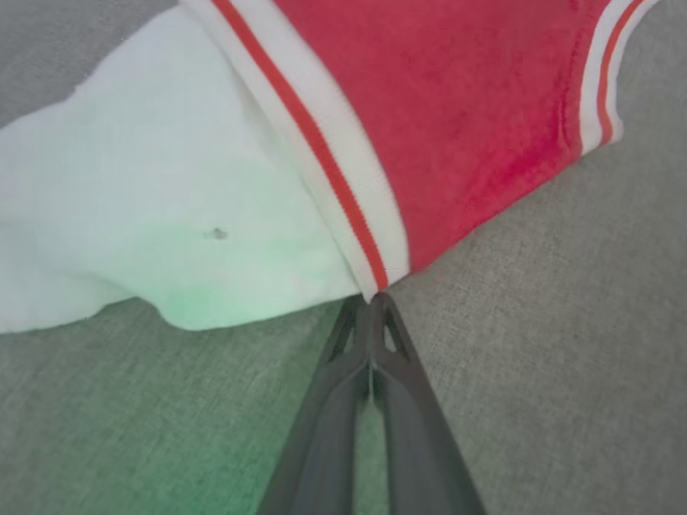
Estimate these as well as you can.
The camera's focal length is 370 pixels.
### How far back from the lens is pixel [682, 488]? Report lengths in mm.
I'd estimate 102 millimeters.

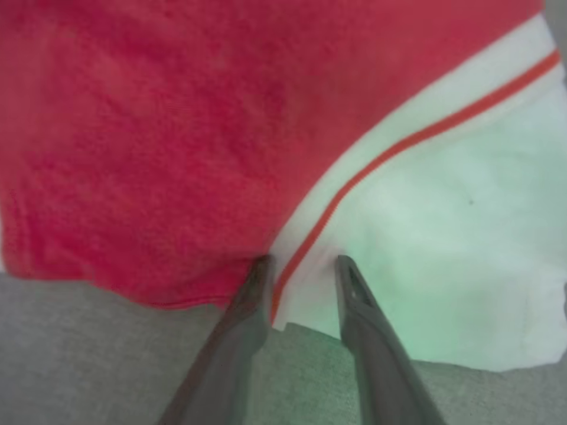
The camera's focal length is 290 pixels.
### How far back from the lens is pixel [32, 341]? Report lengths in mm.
I'd estimate 96 millimeters.

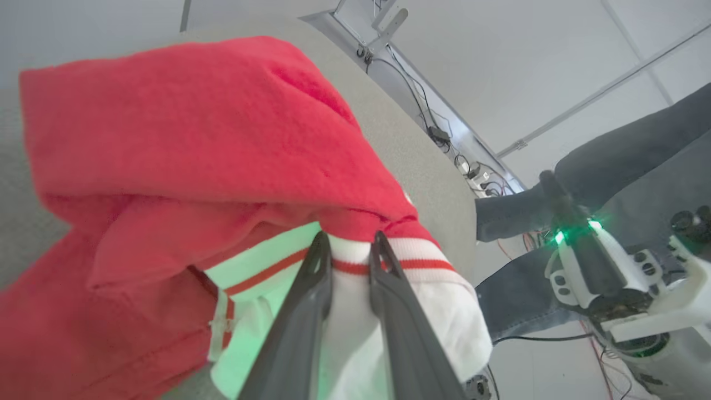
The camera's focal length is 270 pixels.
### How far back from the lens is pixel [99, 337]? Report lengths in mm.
I'd estimate 137 millimeters.

